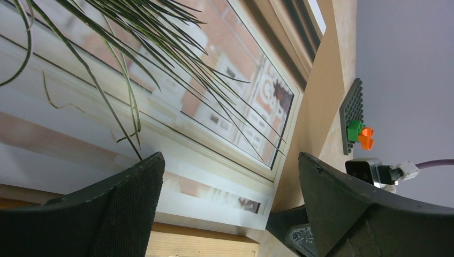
How much further along its pointing direction must the tool tip go to reach the level of the grey studded plate at pixel (353, 110)?
(A) 13.6 cm
(B) 27.5 cm
(B)
Should you shift left or right to be lined up with the grey studded plate at pixel (353, 110)?
(A) right
(B) left
(A)
